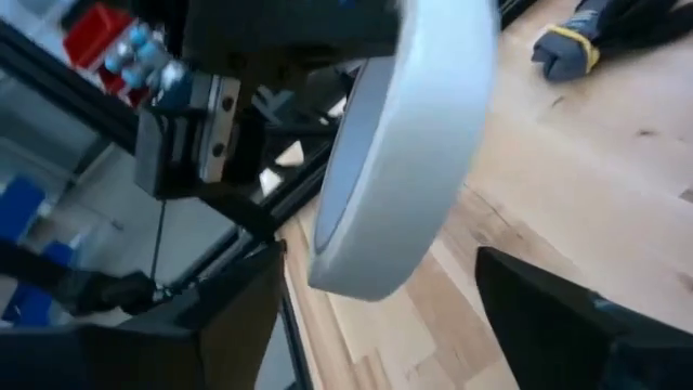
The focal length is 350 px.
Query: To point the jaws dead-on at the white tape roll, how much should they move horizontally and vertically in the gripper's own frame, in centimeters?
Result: 0.7 cm right, 4.1 cm up
